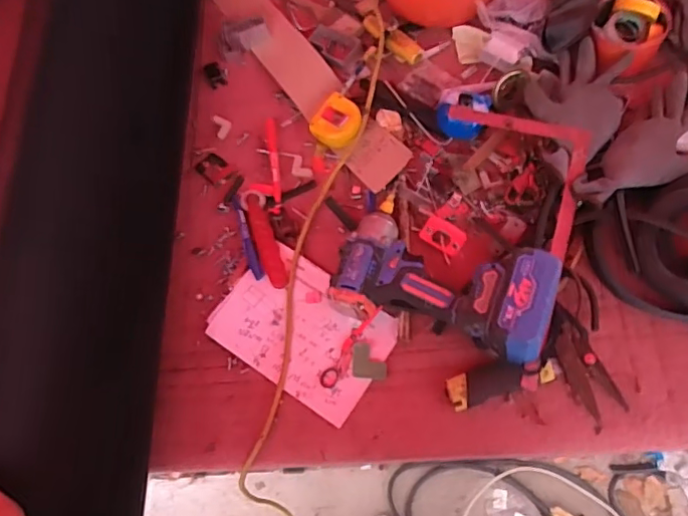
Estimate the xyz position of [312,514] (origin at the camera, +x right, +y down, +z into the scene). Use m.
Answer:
(-0.070, 0.581, 1.307)

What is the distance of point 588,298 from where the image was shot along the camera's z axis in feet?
2.235

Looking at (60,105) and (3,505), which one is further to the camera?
(60,105)

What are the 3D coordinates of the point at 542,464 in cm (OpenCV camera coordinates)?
(44.3, 46.0, 128.7)

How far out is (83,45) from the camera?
2.266ft

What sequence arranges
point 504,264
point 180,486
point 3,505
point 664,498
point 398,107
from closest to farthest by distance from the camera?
point 3,505 < point 504,264 < point 398,107 < point 664,498 < point 180,486

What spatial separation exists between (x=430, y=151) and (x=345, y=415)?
370 millimetres

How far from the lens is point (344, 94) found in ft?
2.687

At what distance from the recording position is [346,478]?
4.357 ft

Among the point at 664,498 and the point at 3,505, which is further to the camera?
the point at 664,498

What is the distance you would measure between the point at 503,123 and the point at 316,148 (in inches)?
10.01

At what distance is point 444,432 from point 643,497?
848 millimetres

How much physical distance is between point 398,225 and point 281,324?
0.642 ft

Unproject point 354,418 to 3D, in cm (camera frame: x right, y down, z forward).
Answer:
(1.2, 18.9, 68.1)

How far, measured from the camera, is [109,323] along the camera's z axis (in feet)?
2.099

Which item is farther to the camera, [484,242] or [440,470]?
[440,470]

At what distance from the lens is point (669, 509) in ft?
4.081

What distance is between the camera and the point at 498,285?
0.624 meters

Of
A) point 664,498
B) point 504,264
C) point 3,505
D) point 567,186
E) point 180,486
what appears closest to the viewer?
point 3,505

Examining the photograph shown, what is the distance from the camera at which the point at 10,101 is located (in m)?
0.844

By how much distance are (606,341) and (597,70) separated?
361mm

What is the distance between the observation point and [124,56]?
70.1 cm

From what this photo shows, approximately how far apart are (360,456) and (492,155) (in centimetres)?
42.5
